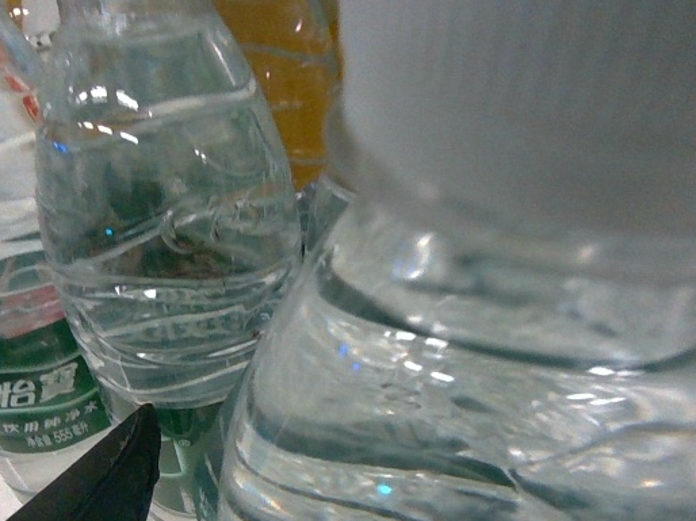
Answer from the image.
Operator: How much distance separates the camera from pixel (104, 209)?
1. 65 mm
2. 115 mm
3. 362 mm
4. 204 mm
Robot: 2
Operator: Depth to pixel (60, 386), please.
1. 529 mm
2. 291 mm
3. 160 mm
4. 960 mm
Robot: 3
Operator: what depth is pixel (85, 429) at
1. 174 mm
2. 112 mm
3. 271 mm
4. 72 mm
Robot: 1
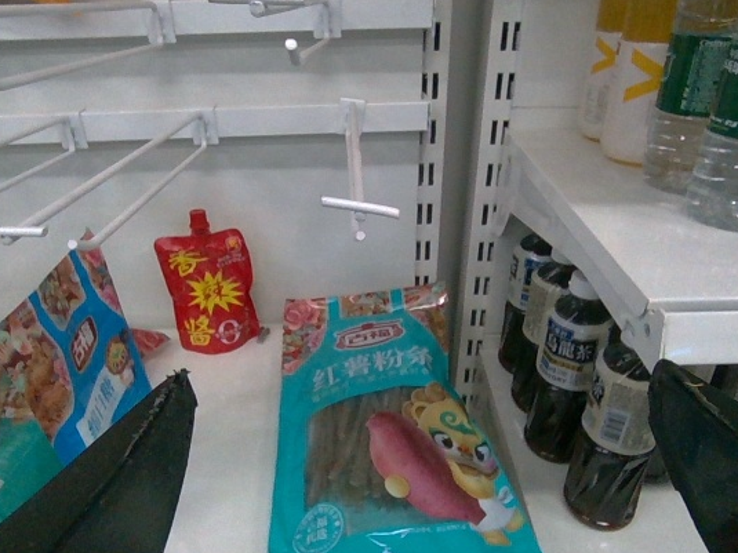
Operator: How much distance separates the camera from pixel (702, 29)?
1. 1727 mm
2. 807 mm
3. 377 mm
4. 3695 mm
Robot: 3
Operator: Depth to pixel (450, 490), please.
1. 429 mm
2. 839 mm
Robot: 1
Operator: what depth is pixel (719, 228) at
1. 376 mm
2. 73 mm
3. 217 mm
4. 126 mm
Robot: 1
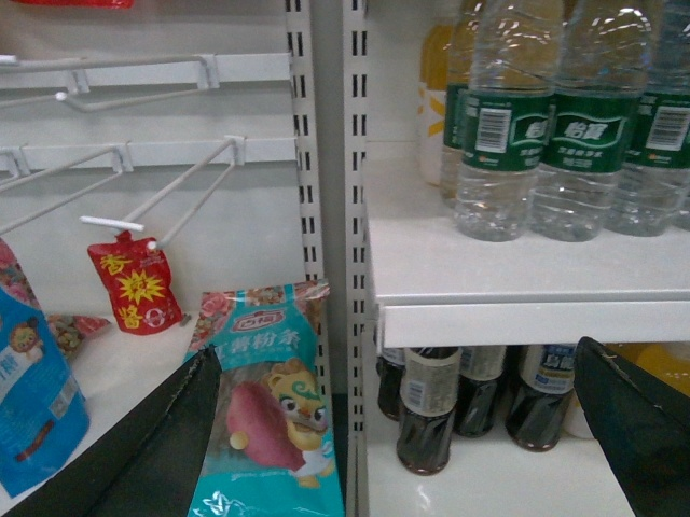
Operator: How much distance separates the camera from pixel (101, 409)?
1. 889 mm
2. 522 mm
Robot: 2
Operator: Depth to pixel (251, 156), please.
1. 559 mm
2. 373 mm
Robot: 1
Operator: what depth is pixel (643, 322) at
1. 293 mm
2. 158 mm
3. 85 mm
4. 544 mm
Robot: 1
